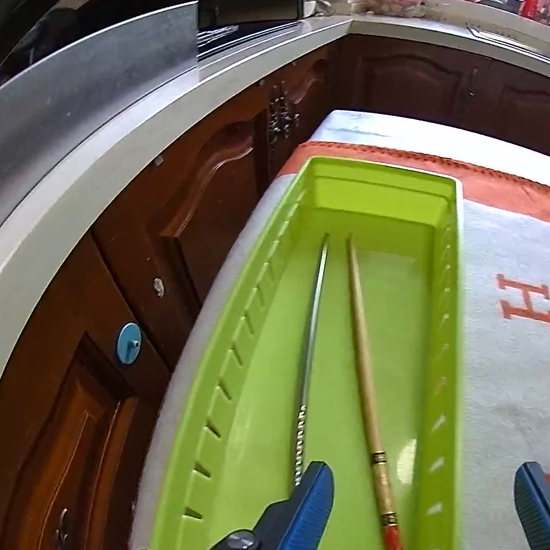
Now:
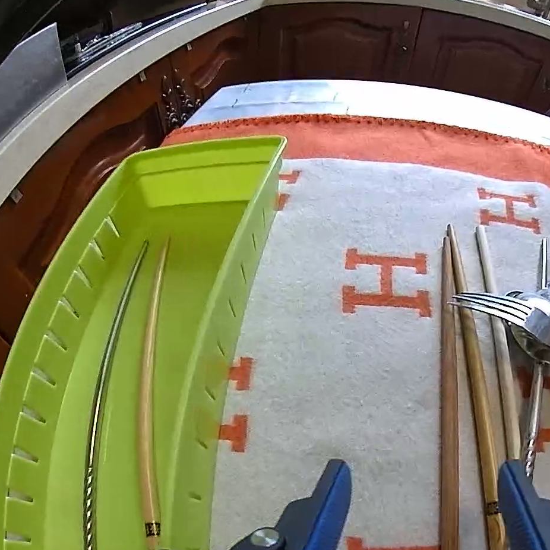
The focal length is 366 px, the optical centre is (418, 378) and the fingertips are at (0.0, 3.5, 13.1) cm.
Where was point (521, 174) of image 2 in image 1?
out of view
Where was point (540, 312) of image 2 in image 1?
out of view
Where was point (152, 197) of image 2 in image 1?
[321, 198]
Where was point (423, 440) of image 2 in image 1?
out of view
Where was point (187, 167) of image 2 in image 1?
[364, 181]
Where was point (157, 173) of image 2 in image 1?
[334, 178]
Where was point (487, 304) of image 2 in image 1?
out of view
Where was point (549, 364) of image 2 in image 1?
out of view
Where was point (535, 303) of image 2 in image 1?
out of view
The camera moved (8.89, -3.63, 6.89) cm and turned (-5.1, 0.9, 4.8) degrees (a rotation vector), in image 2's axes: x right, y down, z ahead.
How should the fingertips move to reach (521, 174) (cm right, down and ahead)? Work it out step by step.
Match in image 1: out of view, so can't triangulate
Depth ≈ 26.2 cm
Right of the camera ≈ 8.5 cm
Down from the camera ≈ -16.9 cm
Offset = (right, down, depth) - fingertips = (8.5, -16.9, 26.2) - (0.0, 3.5, 13.1) = (8.5, -20.4, 13.1) cm
Would the fingertips close on that exact spot? no
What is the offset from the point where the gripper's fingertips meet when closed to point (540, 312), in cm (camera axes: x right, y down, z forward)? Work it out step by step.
Match in image 1: out of view, so can't triangulate
Depth ≈ 17.2 cm
Right of the camera ≈ 6.0 cm
Down from the camera ≈ -3.3 cm
Offset = (right, down, depth) - fingertips = (6.0, -3.3, 17.2) - (0.0, 3.5, 13.1) = (6.0, -6.8, 4.1) cm
Would the fingertips close on that exact spot? no
